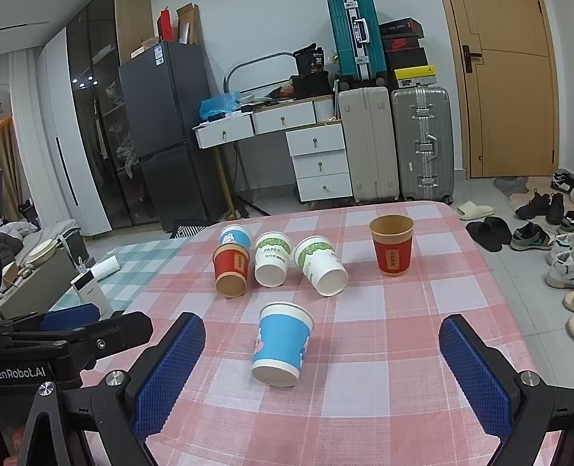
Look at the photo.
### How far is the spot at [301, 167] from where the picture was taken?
roughly 6.0 feet

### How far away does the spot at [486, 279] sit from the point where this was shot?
roughly 1.2 feet

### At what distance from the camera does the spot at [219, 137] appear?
roughly 6.0 feet

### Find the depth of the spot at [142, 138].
roughly 6.5 feet

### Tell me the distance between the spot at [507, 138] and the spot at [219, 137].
roughly 7.3 feet

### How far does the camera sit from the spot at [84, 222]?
roughly 8.8 feet

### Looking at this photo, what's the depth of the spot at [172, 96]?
roughly 5.8 feet

